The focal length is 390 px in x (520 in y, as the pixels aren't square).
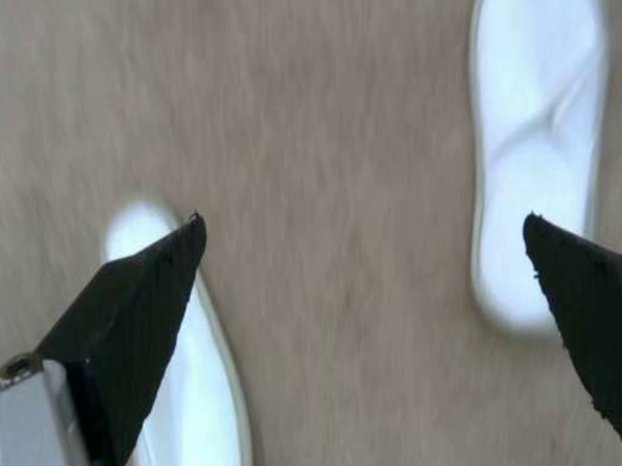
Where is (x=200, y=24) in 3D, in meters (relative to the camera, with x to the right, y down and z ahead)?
(-0.131, -0.186, 0.467)

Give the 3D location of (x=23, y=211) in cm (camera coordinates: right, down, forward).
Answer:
(-33.7, -1.9, 47.5)

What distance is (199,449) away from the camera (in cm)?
32.3

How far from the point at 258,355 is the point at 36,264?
28.2 centimetres

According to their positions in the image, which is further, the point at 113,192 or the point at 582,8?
the point at 113,192

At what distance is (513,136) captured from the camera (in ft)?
1.03

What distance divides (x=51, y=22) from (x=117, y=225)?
28.2 cm

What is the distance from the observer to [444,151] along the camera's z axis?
1.151 feet

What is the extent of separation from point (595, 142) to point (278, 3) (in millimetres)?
337

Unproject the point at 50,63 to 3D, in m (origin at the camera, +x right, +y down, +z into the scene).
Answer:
(-0.338, -0.165, 0.522)

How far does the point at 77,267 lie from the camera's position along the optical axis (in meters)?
0.43

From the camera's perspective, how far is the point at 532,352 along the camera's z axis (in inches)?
11.63

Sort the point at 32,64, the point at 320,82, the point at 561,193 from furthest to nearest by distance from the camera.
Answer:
1. the point at 32,64
2. the point at 320,82
3. the point at 561,193

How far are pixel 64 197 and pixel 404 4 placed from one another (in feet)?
1.36

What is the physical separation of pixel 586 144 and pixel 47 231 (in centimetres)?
54.9

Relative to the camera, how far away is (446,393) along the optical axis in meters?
0.31

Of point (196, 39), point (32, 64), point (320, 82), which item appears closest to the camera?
point (320, 82)

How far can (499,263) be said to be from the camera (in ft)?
0.96

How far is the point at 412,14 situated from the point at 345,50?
75 millimetres

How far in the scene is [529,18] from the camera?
12.85 inches

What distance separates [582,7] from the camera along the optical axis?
31.7 centimetres

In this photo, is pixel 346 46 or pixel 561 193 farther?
pixel 346 46

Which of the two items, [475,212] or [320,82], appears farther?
[320,82]
